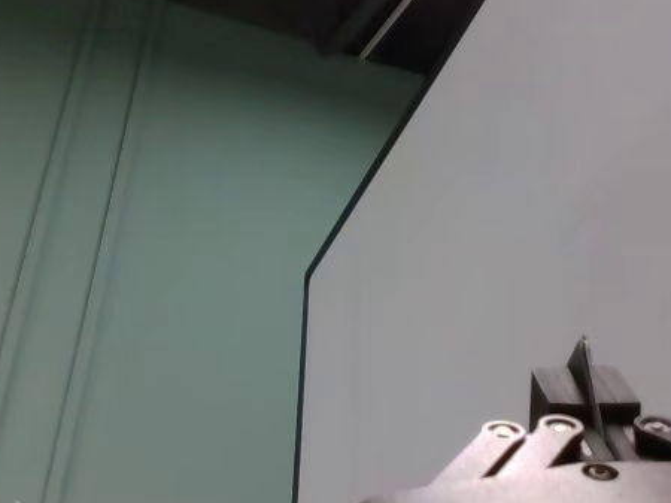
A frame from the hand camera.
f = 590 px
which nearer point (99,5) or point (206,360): Point (206,360).
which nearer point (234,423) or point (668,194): Point (668,194).
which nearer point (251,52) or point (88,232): Point (88,232).
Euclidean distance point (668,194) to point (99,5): 156 centimetres.
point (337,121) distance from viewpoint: 161 centimetres.
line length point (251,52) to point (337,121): 30 centimetres.
